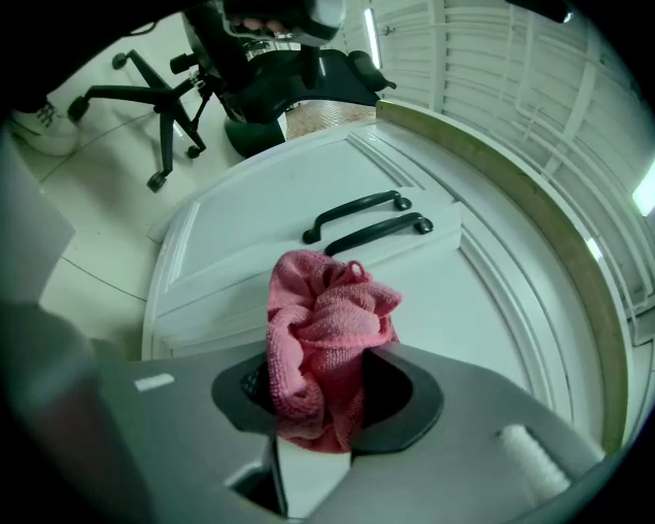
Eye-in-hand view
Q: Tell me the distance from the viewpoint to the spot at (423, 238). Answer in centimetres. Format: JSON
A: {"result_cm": 12.9}
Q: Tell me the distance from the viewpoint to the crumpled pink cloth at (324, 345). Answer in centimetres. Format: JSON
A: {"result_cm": 7.4}
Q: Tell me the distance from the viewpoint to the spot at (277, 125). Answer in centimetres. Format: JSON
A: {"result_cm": 113.9}
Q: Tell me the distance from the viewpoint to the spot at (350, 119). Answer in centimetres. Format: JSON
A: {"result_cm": 156.4}
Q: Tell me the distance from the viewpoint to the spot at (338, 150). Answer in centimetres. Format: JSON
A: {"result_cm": 24.6}
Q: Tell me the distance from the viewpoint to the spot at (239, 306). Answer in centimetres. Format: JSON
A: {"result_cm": 13.5}
